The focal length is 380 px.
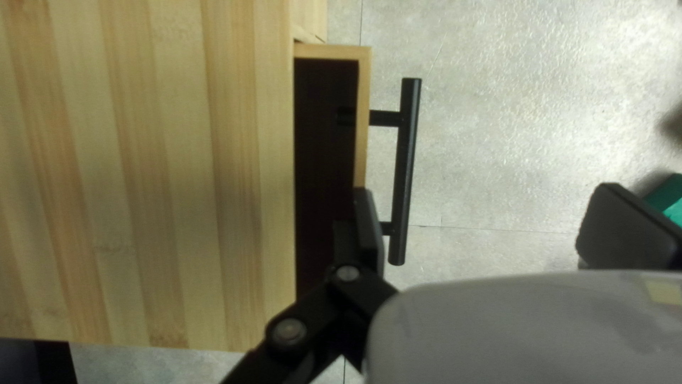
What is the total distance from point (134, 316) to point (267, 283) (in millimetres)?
77

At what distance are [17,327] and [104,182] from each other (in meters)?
0.106

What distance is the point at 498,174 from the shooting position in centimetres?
33.0

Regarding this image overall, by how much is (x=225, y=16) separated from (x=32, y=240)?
15.0cm

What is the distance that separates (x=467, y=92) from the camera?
1.022ft

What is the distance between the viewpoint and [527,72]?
304 millimetres

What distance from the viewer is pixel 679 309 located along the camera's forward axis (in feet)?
0.236

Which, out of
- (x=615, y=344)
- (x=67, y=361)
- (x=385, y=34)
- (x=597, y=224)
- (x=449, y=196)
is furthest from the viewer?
(x=67, y=361)

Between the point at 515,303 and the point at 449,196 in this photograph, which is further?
the point at 449,196

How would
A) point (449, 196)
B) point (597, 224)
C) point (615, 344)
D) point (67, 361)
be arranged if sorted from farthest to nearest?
point (67, 361), point (449, 196), point (597, 224), point (615, 344)

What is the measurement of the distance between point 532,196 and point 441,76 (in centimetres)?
13.3

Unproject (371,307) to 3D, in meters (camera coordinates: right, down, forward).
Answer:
(0.007, 0.024, 0.080)

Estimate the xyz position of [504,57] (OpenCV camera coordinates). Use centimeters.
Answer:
(13.1, -10.8, 30.2)

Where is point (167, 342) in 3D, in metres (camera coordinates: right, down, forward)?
(-0.093, 0.080, 0.208)

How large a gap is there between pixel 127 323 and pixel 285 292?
0.295ft

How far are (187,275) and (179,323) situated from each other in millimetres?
30

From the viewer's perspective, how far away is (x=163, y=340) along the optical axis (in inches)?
8.17

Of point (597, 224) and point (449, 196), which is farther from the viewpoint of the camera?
point (449, 196)

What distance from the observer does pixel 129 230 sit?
0.189 meters

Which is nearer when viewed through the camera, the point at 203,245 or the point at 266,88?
the point at 266,88

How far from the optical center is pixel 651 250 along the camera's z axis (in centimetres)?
11.5

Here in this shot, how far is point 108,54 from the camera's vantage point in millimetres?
162

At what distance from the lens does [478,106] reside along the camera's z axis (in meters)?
0.314
